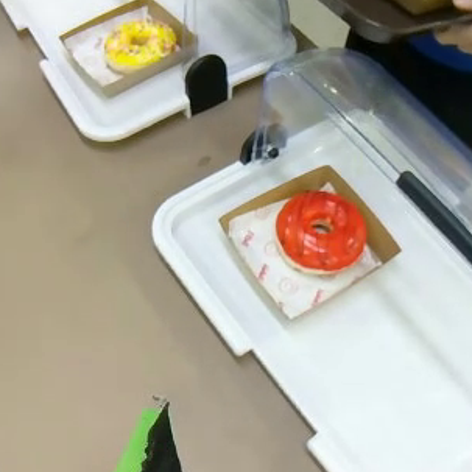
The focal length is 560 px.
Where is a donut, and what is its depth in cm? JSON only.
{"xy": [321, 232], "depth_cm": 56.5}
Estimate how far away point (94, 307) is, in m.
0.527
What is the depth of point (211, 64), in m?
0.609
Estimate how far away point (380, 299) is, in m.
0.569
